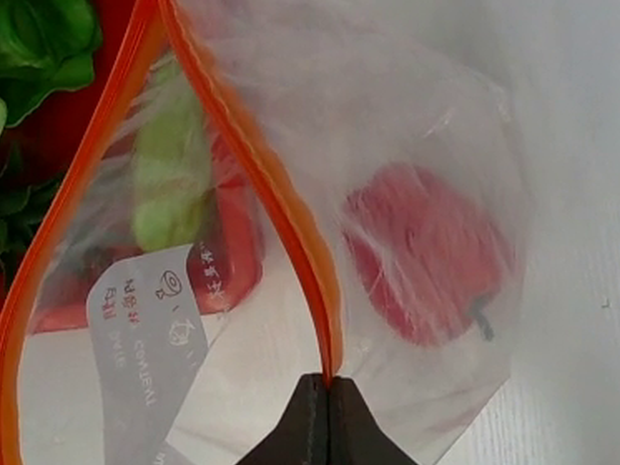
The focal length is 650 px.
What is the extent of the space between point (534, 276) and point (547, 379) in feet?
0.200

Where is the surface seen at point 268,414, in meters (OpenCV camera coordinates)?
(-0.025, 0.112, 0.392)

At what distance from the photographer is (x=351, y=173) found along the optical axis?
1.175 ft

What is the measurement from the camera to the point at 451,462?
0.380 metres

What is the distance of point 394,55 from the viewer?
1.208ft

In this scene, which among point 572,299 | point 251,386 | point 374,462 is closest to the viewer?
point 374,462

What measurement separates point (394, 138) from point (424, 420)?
16.5 centimetres

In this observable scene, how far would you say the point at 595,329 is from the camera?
1.174 feet

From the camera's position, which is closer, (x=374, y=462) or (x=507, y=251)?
(x=374, y=462)

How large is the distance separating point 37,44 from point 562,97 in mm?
283

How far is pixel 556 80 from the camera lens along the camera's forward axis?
356mm

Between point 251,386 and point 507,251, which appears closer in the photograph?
point 507,251

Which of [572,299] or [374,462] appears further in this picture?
[572,299]

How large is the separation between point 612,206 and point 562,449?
143 mm

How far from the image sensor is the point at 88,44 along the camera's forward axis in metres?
0.393

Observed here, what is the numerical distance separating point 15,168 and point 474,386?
28.8 centimetres

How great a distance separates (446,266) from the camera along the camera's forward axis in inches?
14.06

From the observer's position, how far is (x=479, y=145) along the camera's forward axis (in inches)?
14.16

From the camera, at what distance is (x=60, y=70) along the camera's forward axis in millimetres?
382

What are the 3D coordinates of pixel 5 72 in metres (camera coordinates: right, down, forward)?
(-0.161, -0.084, 0.361)

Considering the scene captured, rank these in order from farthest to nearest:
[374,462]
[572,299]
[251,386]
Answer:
[251,386]
[572,299]
[374,462]

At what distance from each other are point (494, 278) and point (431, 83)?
112mm

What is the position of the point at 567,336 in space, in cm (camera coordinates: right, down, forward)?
(14.7, 5.9, 36.1)
